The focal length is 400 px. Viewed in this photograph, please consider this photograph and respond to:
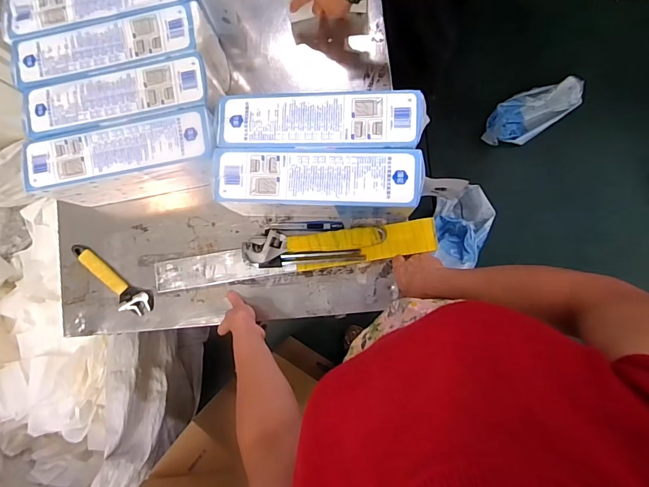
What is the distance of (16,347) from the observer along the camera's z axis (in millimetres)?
1393

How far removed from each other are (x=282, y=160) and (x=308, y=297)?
0.888 feet

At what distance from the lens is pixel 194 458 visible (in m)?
0.826

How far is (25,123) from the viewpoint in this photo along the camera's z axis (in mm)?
649

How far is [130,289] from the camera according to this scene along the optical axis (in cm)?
76.8

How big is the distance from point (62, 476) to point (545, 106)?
84.24 inches

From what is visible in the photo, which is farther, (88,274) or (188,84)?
(88,274)

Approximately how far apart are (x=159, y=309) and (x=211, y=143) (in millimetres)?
354

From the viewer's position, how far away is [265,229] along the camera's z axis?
74.4 centimetres

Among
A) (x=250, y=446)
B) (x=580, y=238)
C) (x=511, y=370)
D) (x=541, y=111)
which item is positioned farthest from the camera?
(x=580, y=238)

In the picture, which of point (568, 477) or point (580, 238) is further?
point (580, 238)

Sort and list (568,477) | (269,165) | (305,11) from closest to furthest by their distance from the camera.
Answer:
(568,477), (269,165), (305,11)

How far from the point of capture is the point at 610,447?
0.203 meters

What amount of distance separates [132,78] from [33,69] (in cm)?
17.3

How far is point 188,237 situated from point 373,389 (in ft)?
1.904

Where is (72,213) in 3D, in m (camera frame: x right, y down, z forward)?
(-0.517, -0.061, 0.793)

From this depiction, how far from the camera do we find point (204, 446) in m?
0.841

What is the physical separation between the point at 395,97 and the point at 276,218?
0.311 m

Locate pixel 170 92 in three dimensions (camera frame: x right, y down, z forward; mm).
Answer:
(-254, -247, 641)

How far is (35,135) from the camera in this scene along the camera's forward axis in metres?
0.649

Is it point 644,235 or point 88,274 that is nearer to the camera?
point 88,274

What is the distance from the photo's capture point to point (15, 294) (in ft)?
4.606

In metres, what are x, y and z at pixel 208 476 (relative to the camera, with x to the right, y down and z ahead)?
(-0.246, 0.490, 0.825)
